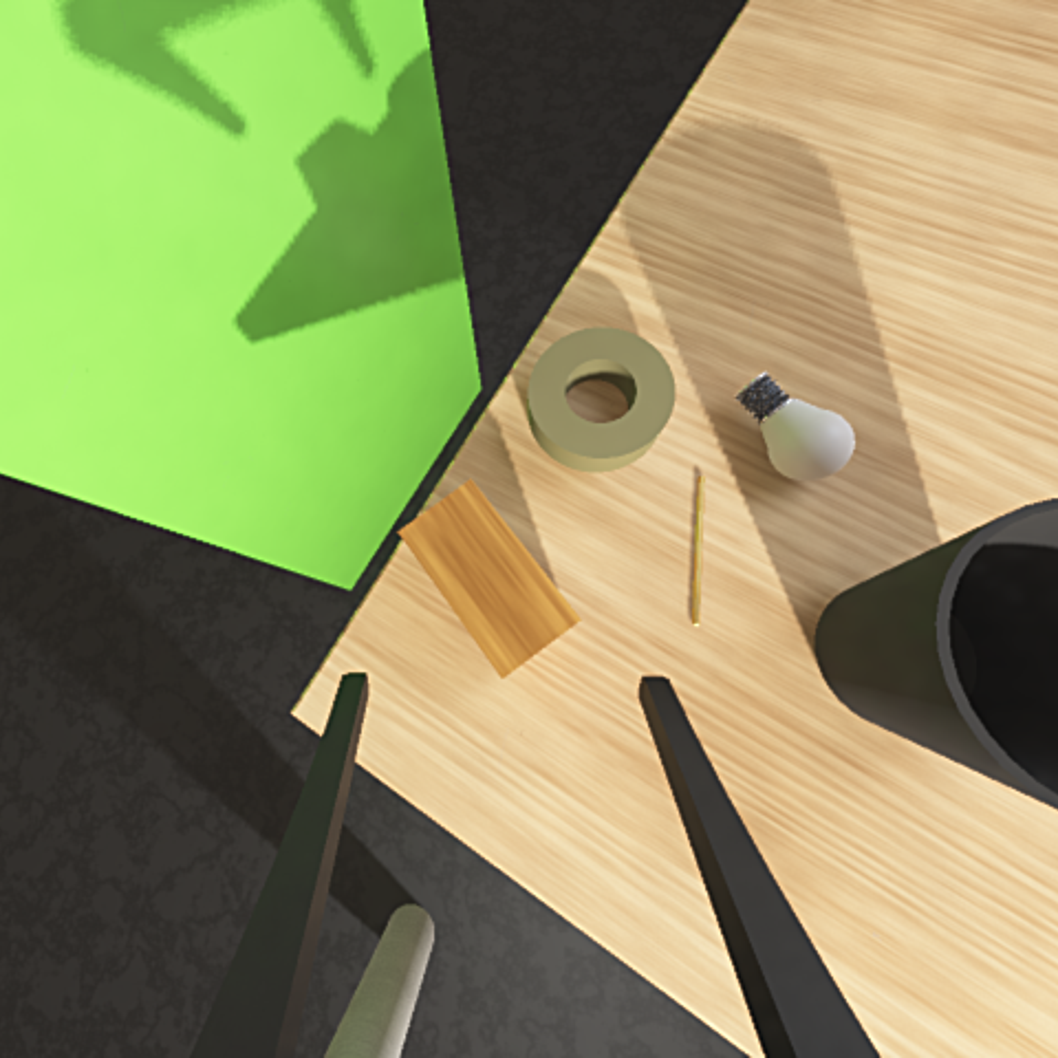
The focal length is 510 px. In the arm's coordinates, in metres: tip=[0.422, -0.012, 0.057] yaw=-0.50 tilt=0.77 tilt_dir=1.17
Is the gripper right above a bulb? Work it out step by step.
Bulb: pixel (799, 430)
Going straight down, the gripper lands at: (507, 674)
Gap right in the picture: about 0.121 m
Gap up in the picture: about 0.097 m
Picture right, in the arm's axes = (cos(yaw), sin(yaw)) = (cos(-0.50), sin(-0.50)) = (0.878, -0.479)
Picture up, in the arm's axes = (-sin(yaw), cos(yaw)) = (0.479, 0.878)
Move = gap right * picture right + gap up * picture up = 0.121 * (0.878, -0.479) + 0.097 * (0.479, 0.878) = (0.153, 0.027) m
Goal = tip + move = (0.422, -0.012) + (0.153, 0.027) = (0.575, 0.015) m
Distance to move = sqrt(0.153^2 + 0.027^2) = 0.155 m
Lined up (within 0.02 m)? 0.155 >= 0.02, so no
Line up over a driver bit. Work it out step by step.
Driver bit: pixel (697, 552)
Going straight down, the gripper lands at: (507, 674)
Gap right in the picture: about 0.084 m
Gap up in the picture: about 0.052 m
Picture right, in the arm's axes = (cos(yaw), sin(yaw)) = (cos(-0.50), sin(-0.50)) = (0.878, -0.479)
Picture up, in the arm's axes = (-sin(yaw), cos(yaw)) = (0.479, 0.878)
Move = gap right * picture right + gap up * picture up = 0.084 * (0.878, -0.479) + 0.052 * (0.479, 0.878) = (0.099, 0.005) m
Goal = tip + move = (0.422, -0.012) + (0.099, 0.005) = (0.521, -0.007) m
Distance to move = sqrt(0.099^2 + 0.005^2) = 0.099 m
Lined up already (within 0.02 m)? 0.099 >= 0.02, so no
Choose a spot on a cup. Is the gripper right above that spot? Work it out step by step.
Cup: pixel (1021, 655)
Going straight down, the gripper lands at: (507, 674)
Gap right in the picture: about 0.189 m
Gap up in the picture: about 0.007 m
Picture right, in the arm's axes = (cos(yaw), sin(yaw)) = (cos(-0.50), sin(-0.50)) = (0.878, -0.479)
Picture up, in the arm's axes = (-sin(yaw), cos(yaw)) = (0.479, 0.878)
Move = gap right * picture right + gap up * picture up = 0.189 * (0.878, -0.479) + 0.007 * (0.479, 0.878) = (0.169, -0.084) m
Goal = tip + move = (0.422, -0.012) + (0.169, -0.084) = (0.591, -0.096) m
Distance to move = sqrt(0.169^2 + (-0.084)^2) = 0.189 m
Lined up (within 0.02 m)? 0.189 >= 0.02, so no
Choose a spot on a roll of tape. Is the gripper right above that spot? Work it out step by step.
Roll of tape: pixel (616, 369)
Going straight down, the gripper lands at: (507, 674)
Gap right in the picture: about 0.053 m
Gap up in the picture: about 0.137 m
Picture right, in the arm's axes = (cos(yaw), sin(yaw)) = (cos(-0.50), sin(-0.50)) = (0.878, -0.479)
Picture up, in the arm's axes = (-sin(yaw), cos(yaw)) = (0.479, 0.878)
Move = gap right * picture right + gap up * picture up = 0.053 * (0.878, -0.479) + 0.137 * (0.479, 0.878) = (0.112, 0.095) m
Goal = tip + move = (0.422, -0.012) + (0.112, 0.095) = (0.534, 0.083) m
Distance to move = sqrt(0.112^2 + 0.095^2) = 0.147 m
Lined up (within 0.02 m)? 0.147 >= 0.02, so no
